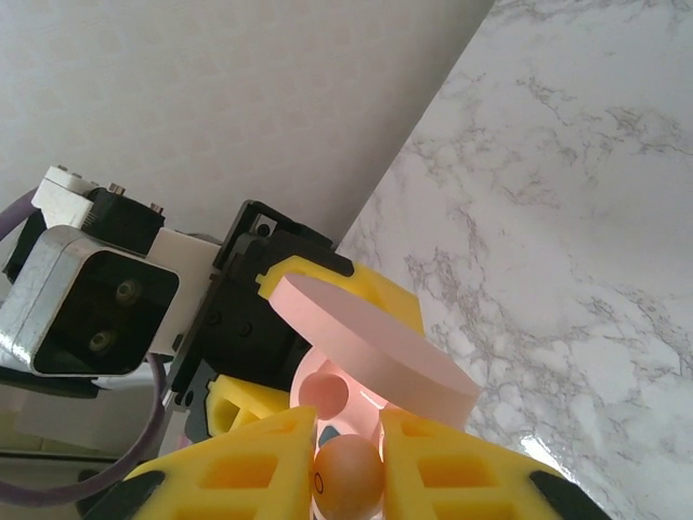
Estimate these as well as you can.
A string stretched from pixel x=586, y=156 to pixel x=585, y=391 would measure 22.7 cm.
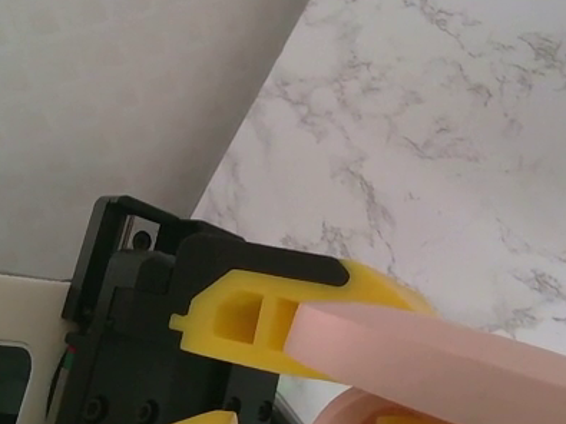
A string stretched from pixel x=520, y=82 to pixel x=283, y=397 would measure 33.9 cm.
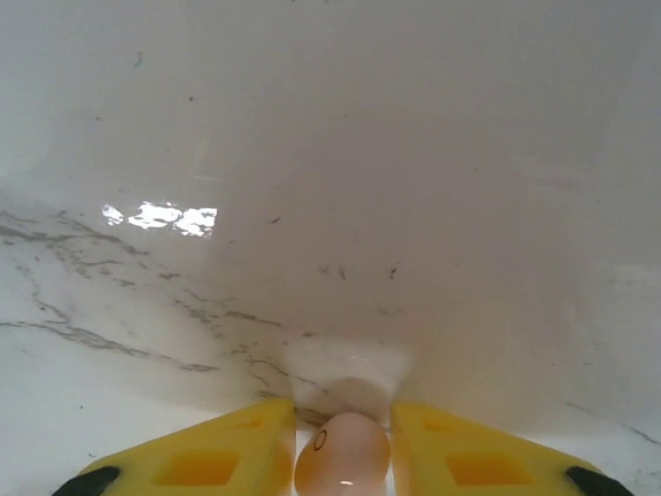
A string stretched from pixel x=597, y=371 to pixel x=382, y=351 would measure 3.9 cm.
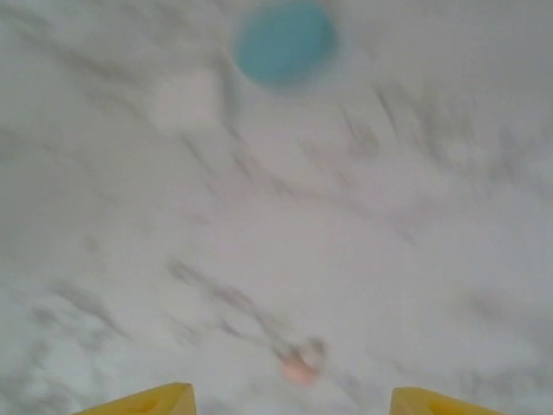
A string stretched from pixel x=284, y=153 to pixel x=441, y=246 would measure 11.1 cm.
